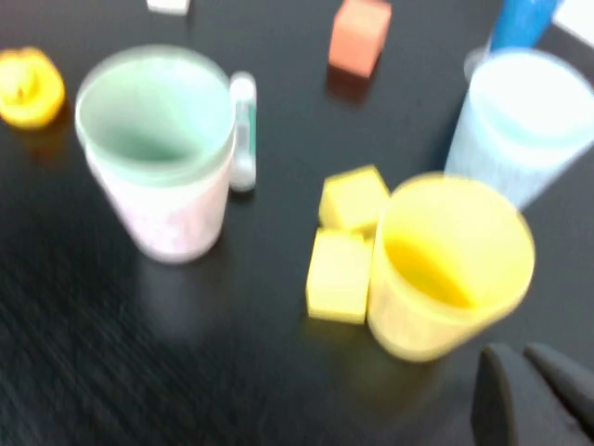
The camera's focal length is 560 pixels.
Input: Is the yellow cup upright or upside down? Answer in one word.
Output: Upright
Input: What's the z-distance of the spot at 324,396 from the camera in inches? Reply in plain English.
Output: Maybe 13.2 inches.
Input: what's the real distance the spot at 78,359 to the spot at 324,396
Give it in inches. Reply in plain English.
Output: Best guess: 5.8 inches.
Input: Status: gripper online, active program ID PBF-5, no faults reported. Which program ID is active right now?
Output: The active program ID is PBF-5.
Input: If I drew a straight line from the yellow cup seen at 450,265 to the spot at 229,349, how long would it be in inches? Reply in plain English.
Output: About 5.8 inches apart.
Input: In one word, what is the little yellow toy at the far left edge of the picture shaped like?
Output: Duck
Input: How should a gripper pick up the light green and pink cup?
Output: Gently, by its sides or rim
Input: Give me the range from the camera to the yellow cup seen at 450,265. Give it in inches. Reply in plain English.
Output: Depth: 14.0 inches.
